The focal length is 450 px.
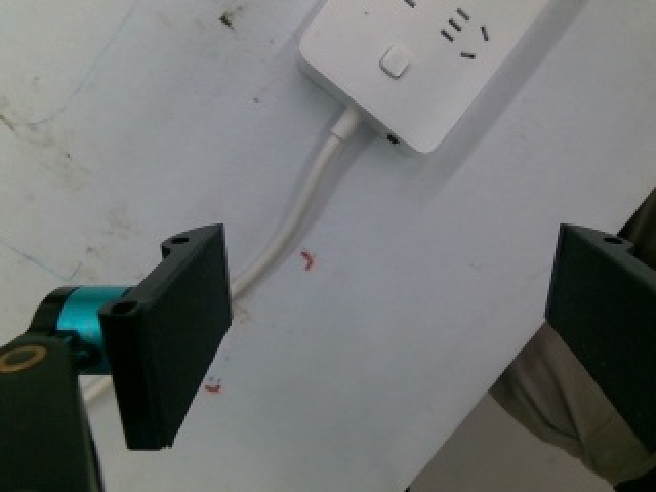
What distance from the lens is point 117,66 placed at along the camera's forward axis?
0.237 metres

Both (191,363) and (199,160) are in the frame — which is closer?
(191,363)

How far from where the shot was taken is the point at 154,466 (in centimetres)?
27.5

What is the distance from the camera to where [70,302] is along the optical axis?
8.3 cm

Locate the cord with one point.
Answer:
(304, 199)

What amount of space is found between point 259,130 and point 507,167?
0.476 feet

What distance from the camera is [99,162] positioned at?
244 millimetres

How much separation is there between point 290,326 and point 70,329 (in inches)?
7.49

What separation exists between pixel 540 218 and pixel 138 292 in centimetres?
24.8

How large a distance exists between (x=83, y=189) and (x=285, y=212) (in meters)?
0.110

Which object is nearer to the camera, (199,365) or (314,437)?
(199,365)

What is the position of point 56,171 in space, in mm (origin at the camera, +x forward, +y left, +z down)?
(244, 146, -40)

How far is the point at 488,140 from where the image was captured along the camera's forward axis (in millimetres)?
254

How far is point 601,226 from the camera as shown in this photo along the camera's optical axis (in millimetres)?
266

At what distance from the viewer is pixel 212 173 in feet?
0.815

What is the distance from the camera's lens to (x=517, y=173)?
258mm

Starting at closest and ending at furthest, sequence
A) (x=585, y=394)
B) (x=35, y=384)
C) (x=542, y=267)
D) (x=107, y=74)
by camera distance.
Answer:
(x=35, y=384)
(x=107, y=74)
(x=542, y=267)
(x=585, y=394)

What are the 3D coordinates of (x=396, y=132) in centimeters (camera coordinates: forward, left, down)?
(22.2, -3.5, -5.7)
